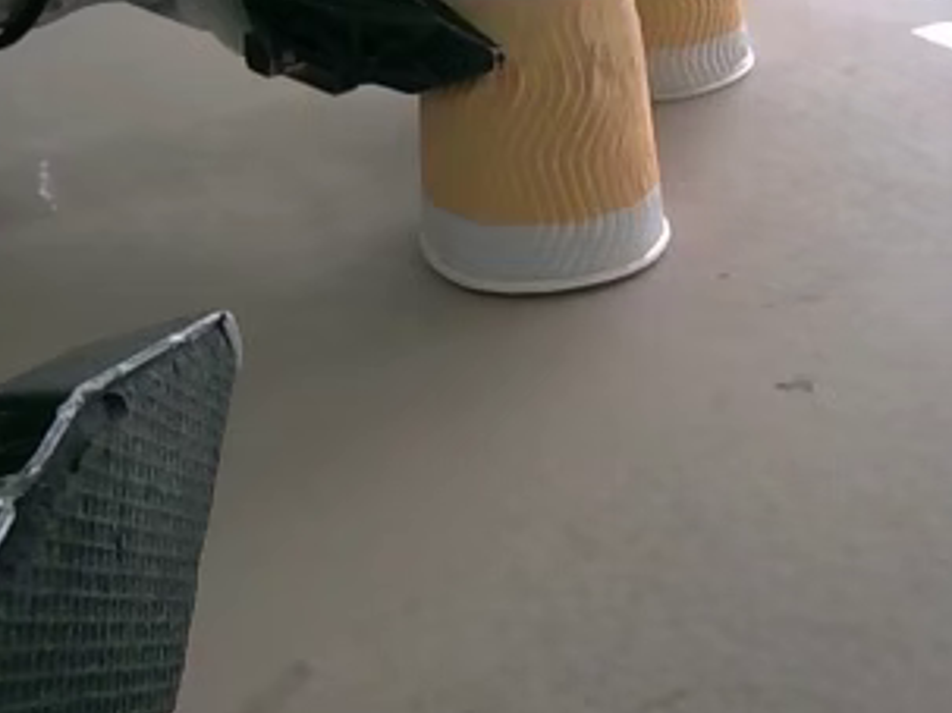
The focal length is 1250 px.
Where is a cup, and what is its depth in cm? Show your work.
Location: (538, 152)
Edge pixels: (422, 113), (648, 113)
Size in pixels = 648 − 422 = 226 px
True size ≈ 6.2 cm
Depth = focal length × true size ÷ size in pixels = 1250 × 6.2 ÷ 226 = 34.3 cm
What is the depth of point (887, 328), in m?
0.316
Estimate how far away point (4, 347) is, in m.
0.356
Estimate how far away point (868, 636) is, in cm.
22.8
